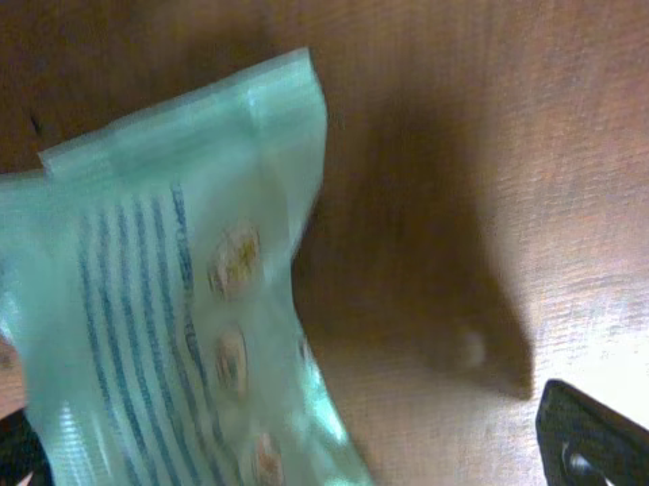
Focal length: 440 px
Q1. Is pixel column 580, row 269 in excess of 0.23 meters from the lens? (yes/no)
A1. No

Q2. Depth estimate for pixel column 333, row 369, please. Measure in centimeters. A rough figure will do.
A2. 11 centimeters

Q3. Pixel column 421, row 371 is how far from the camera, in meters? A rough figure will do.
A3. 0.11 meters

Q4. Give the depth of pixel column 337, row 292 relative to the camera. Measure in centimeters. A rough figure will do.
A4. 10 centimeters

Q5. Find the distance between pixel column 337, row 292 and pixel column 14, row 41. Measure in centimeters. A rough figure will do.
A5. 10 centimeters

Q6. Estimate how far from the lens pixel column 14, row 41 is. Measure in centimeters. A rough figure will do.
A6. 10 centimeters

